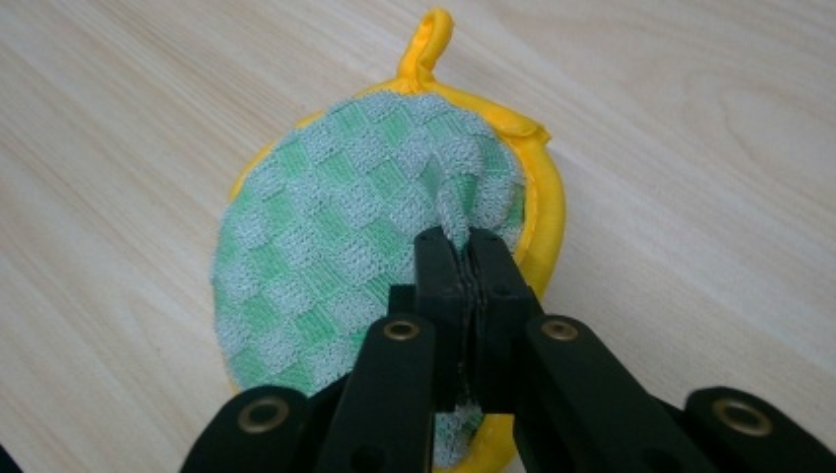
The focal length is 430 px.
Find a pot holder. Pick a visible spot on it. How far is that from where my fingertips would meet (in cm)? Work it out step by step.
Where the fingertips would meet: pixel (451, 261), depth ≈ 11.2 cm
Pot holder: pixel (417, 158), depth ≈ 12.3 cm
Ahead = object depth − fingertip depth = 12.3 − 11.2 = 1.1 cm
Right of the fingertips ≈ -0.9 cm
Down from the fingertips ≈ -2.9 cm
Straight-line distance = √(ahead² + right² + down²) = √(1.1² + (-0.9)² + (-2.9)²) = 3.2 cm
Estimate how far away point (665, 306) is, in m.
0.139
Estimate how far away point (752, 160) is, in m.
0.148
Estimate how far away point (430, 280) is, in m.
0.082
